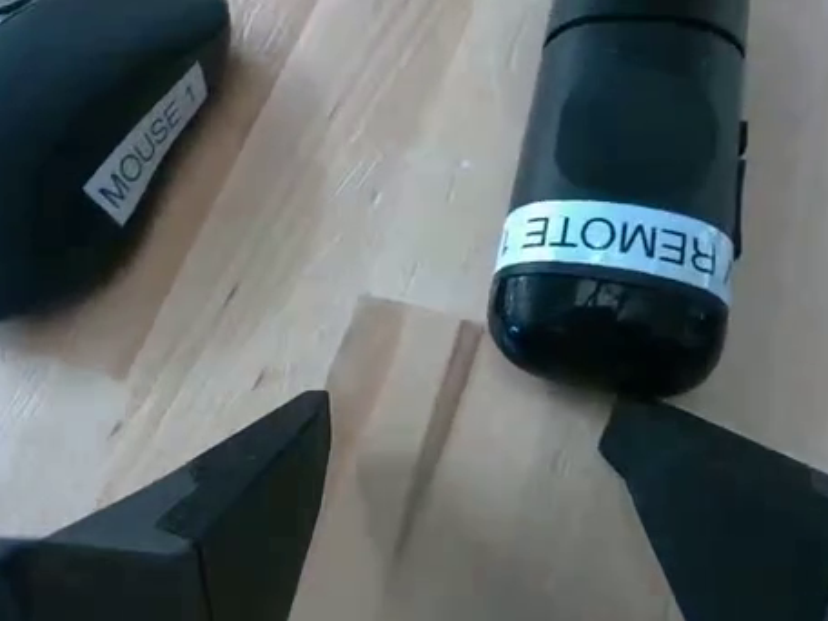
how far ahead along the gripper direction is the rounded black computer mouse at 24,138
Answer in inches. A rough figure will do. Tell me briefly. Roughly 1 inch.
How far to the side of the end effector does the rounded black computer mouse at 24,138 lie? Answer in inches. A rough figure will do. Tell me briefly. Roughly 3 inches left for the rounded black computer mouse at 24,138.
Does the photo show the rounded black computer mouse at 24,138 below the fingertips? No.
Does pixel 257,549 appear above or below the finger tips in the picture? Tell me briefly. Pixel 257,549 appears below the finger tips in the picture.
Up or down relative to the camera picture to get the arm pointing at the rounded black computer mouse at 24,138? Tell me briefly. Go up.
